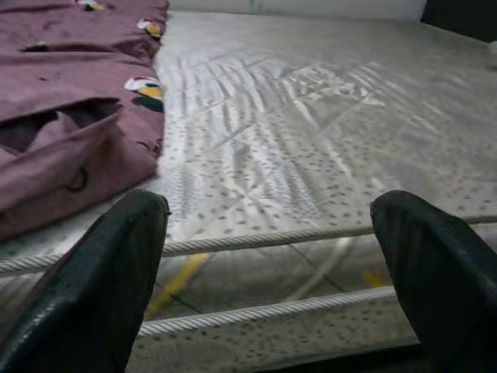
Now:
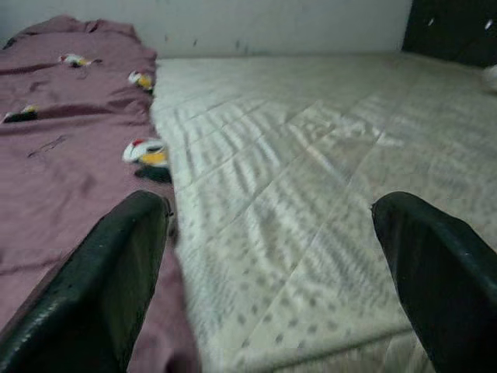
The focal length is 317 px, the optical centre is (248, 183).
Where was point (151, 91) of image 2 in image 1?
[158, 38]
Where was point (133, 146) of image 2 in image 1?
[134, 80]
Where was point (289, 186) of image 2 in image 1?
[267, 128]
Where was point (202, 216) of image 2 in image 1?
[185, 144]
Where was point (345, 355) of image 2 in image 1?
[278, 247]
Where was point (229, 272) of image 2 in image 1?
[199, 185]
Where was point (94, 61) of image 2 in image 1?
[106, 7]
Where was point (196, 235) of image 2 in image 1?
[177, 158]
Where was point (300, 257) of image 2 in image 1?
[261, 181]
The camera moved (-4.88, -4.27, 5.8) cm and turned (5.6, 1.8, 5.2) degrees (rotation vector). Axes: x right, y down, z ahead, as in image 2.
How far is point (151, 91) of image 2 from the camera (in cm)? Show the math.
Same point in image 1: (158, 38)
Lens distortion: small
Without the rotation = (158, 38) rotated by (-5.6, -1.8, -5.2) degrees = (140, 82)
Disparity in x = 140 - 151 = -11 px
Pixels from centre = 140 - 248 = -108 px
Depth = (focal length * move right - pixels from centre * move ahead) / disparity = (317 * (-4.88) - (-108) * 5.8) / (-11) = (-1546.96 - (-626.4)) / (-11) = -920.56 / (-11) = 83.7 cm
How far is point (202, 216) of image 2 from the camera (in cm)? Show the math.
Same point in image 1: (185, 144)
Lens distortion: small
Without the rotation = (185, 144) rotated by (-5.6, -1.8, -5.2) degrees = (173, 181)
Disparity in y = 181 - 216 = -35 px
Pixels from centre = 181 - 183 = -2 px
Depth = (focal length * move down - pixels from centre * move ahead) / disparity = (317 * (-4.27) - (-2) * 5.8) / (-35) = (-1353.59 - (-11.6)) / (-35) = -1341.99 / (-35) = 38.3 cm
